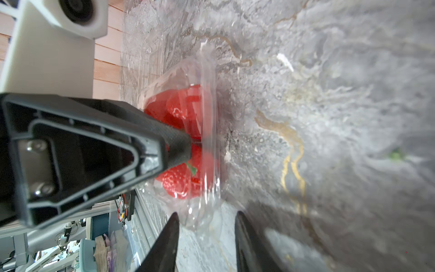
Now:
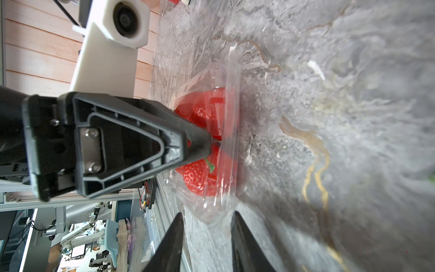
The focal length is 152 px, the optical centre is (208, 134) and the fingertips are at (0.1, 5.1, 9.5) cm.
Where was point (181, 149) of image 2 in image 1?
[159, 158]
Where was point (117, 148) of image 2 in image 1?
[76, 162]
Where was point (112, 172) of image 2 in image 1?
[71, 192]
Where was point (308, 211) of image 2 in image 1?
[288, 201]
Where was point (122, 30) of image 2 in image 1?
[73, 15]
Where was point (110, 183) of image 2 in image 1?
[68, 206]
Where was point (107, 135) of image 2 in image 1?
[59, 147]
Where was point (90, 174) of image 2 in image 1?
[38, 198]
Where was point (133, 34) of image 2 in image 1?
[88, 21]
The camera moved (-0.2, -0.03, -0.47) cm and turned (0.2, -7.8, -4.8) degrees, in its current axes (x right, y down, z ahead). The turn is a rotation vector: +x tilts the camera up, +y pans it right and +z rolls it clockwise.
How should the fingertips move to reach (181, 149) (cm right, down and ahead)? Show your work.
Same point in image 1: (159, 158)
Lens distortion: small
With the camera's turn undone = (159, 158) rotated by (-0.2, 7.8, 4.8) degrees = (179, 155)
Parallax in y = 155 - 149 = 6 px, too small to triangulate
Depth ~ 8.1 cm
Right of the camera = (x - centre x) * depth / focal length = (181 - 208) * 8.1 / 152 = -1.4 cm
Down from the camera = (y - centre y) * depth / focal length = (149 - 134) * 8.1 / 152 = 0.8 cm
Offset = (right, down, depth) - fingertips = (-1.4, 0.8, 8.1) - (0.1, 5.1, 9.5) = (-1.5, -4.3, -1.4) cm
Would closing now pinch that exact spot? no
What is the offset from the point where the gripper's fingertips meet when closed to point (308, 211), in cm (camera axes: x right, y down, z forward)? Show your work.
Same point in image 1: (288, 201)
Lens distortion: small
With the camera's turn undone = (288, 201) rotated by (-0.2, 7.8, 4.8) degrees = (310, 215)
Parallax in y = 215 - 211 = 4 px, too small to triangulate
Depth ~ 7.5 cm
Right of the camera ~ 5.0 cm
Down from the camera ~ 3.6 cm
Offset = (right, down, depth) - fingertips = (5.0, 3.6, 7.5) - (0.1, 5.1, 9.5) = (4.9, -1.5, -2.0) cm
Would closing now pinch that exact spot? no
